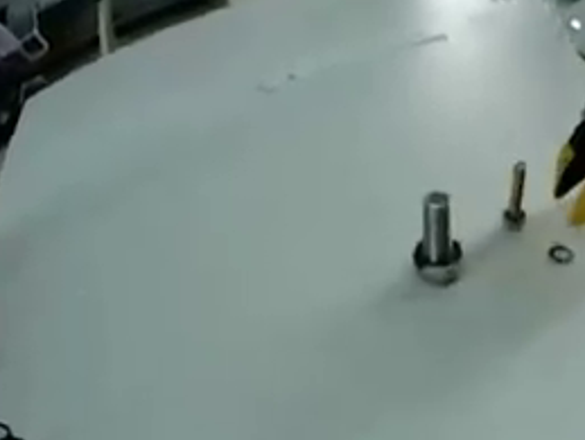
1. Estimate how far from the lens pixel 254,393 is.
30.6 cm, roughly.
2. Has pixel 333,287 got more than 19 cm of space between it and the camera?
yep
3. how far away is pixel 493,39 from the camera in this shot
I'd estimate 67.7 cm.
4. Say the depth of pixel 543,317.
Maybe 28.7 cm.
